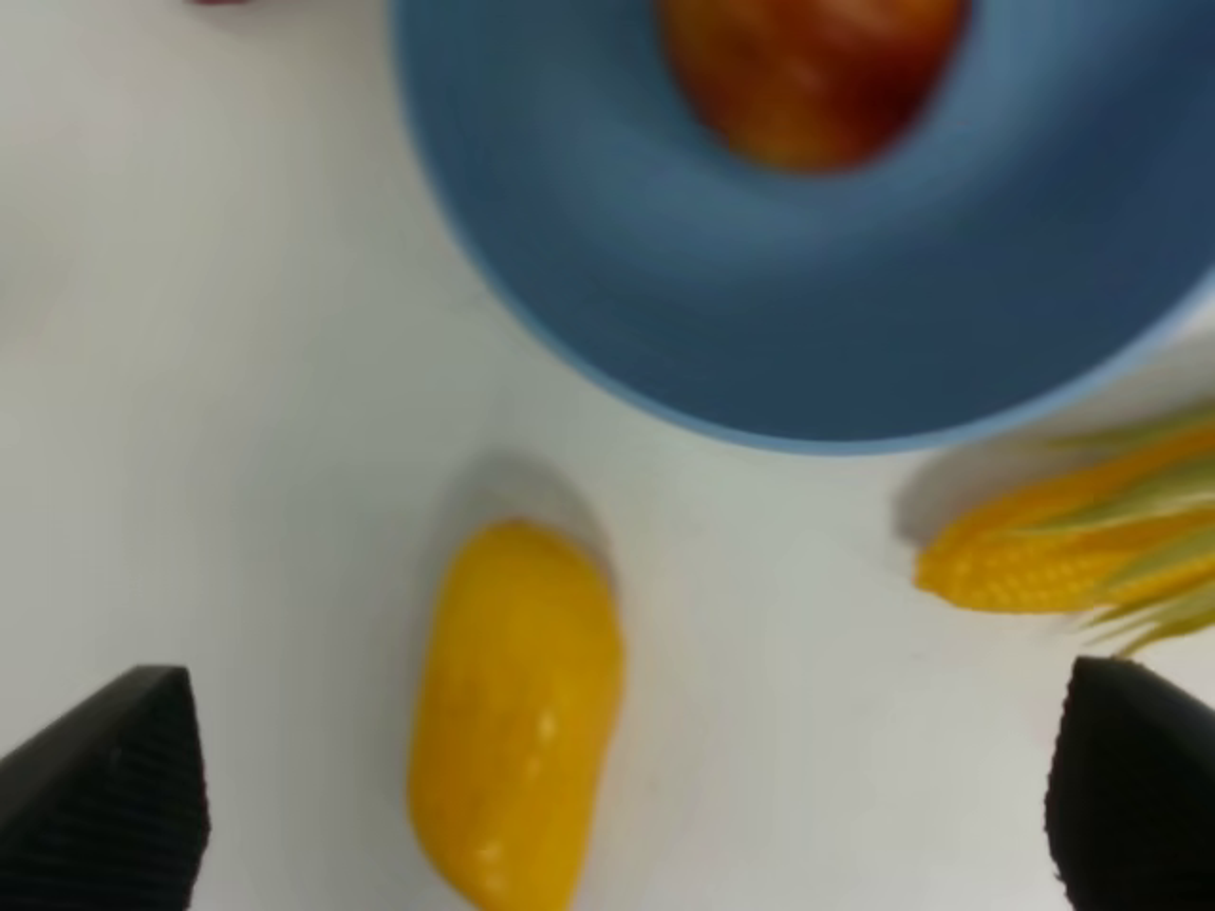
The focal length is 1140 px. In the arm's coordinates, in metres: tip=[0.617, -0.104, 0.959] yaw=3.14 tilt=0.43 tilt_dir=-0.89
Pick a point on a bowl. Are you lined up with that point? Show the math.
Bowl: pixel (760, 306)
Going straight down, the gripper lands at: (832, 517)
Offset right in the image: about -0.019 m
Offset up in the image: about 0.062 m
Image right, in the arm's axes = (cos(yaw), sin(yaw)) = (cos(3.14), sin(3.14)) = (-1.000, 0.002)
Image up, in the arm's axes = (-sin(yaw), cos(yaw)) = (-0.002, -1.000)
Move = offset right * image right + offset up * image up = -0.019 * (-1.000, 0.002) + 0.062 * (-0.002, -1.000) = (0.019, -0.062) m
New position = tip + move = (0.617, -0.104) + (0.019, -0.062) = (0.636, -0.166) m
Length of the move = sqrt(0.019^2 + (-0.062)^2) = 0.065 m
Lined up (within 0.02 m)? 0.065 >= 0.02, so no
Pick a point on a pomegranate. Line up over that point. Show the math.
Pomegranate: pixel (807, 78)
Going straight down, the gripper lands at: (832, 517)
Offset right in the image: about -0.001 m
Offset up in the image: about 0.111 m
Image right, in the arm's axes = (cos(yaw), sin(yaw)) = (cos(3.14), sin(3.14)) = (-1.000, 0.002)
Image up, in the arm's axes = (-sin(yaw), cos(yaw)) = (-0.002, -1.000)
Move = offset right * image right + offset up * image up = -0.001 * (-1.000, 0.002) + 0.111 * (-0.002, -1.000) = (0.001, -0.111) m
New position = tip + move = (0.617, -0.104) + (0.001, -0.111) = (0.618, -0.215) m
Length of the move = sqrt(0.001^2 + (-0.111)^2) = 0.111 m
Lined up already (within 0.02 m)? 0.111 >= 0.02, so no
